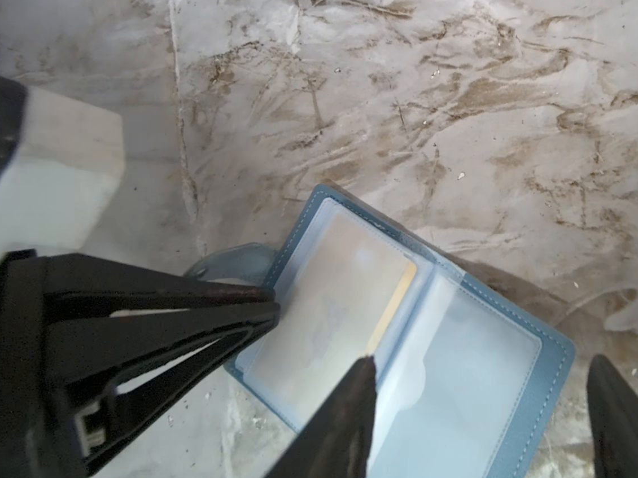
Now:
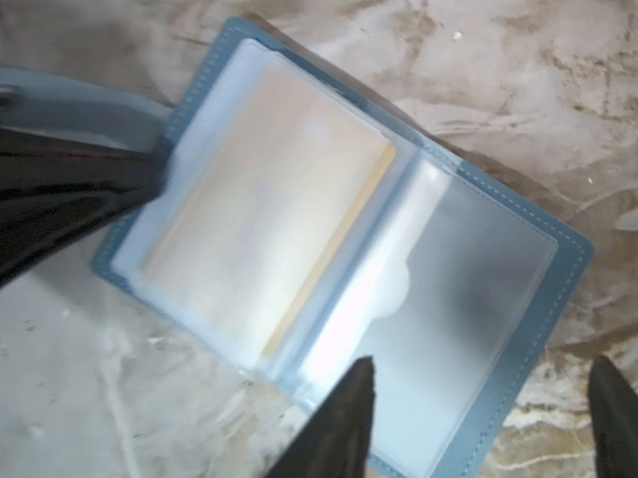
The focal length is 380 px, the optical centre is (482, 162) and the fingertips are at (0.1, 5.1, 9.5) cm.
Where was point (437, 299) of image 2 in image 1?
[448, 393]
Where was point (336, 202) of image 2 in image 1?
[375, 312]
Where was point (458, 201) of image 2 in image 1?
[461, 307]
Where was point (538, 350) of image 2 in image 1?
[537, 440]
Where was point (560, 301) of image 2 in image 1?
[551, 396]
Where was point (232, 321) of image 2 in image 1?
[302, 404]
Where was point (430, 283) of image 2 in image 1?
[442, 377]
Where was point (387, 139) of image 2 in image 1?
[410, 260]
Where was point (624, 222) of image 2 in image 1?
[612, 323]
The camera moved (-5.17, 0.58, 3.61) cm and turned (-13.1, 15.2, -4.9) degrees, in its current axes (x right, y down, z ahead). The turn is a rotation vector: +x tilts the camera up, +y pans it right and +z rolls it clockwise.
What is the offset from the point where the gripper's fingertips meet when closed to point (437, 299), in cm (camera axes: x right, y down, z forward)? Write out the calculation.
Same point in image 1: (448, 393)
Lens distortion: small
Without the rotation = (448, 393) rotated by (13.1, -15.2, 4.9) degrees = (335, 289)
Shift in x = 335 - 437 = -102 px
Pixels from centre = 335 - 482 = -147 px
Depth = (focal length * move right - pixels from centre * move ahead) / shift = (380 * (-5.17) - (-147) * 3.61) / (-102) = (-1964.6 - (-530.67)) / (-102) = -1433.93 / (-102) = 14.1 cm
Right of the camera ≈ -1.6 cm
Down from the camera ≈ 4.7 cm
Offset = (right, down, depth) - fingertips = (-1.6, 4.7, 14.1) - (0.1, 5.1, 9.5) = (-1.7, -0.4, 4.6) cm
Is that point where the fingertips would close? no
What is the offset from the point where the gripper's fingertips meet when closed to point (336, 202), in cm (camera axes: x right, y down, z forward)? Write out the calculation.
Same point in image 1: (375, 312)
Lens distortion: small
Without the rotation = (375, 312) rotated by (13.1, -15.2, 4.9) degrees = (255, 215)
Shift in x = 255 - 336 = -81 px
Pixels from centre = 255 - 482 = -227 px
Depth = (focal length * move right - pixels from centre * move ahead) / shift = (380 * (-5.17) - (-227) * 3.61) / (-81) = (-1964.6 - (-819.47)) / (-81) = -1145.13 / (-81) = 14.1 cm
Right of the camera = (x - centre x) * depth / focal length = (336 - 482) * 14.1 / 380 = -5.4 cm
Down from the camera = (y - centre y) * depth / focal length = (202 - 162) * 14.1 / 380 = 1.5 cm
Offset = (right, down, depth) - fingertips = (-5.4, 1.5, 14.1) - (0.1, 5.1, 9.5) = (-5.5, -3.6, 4.6) cm
Is that point where the fingertips would close? no
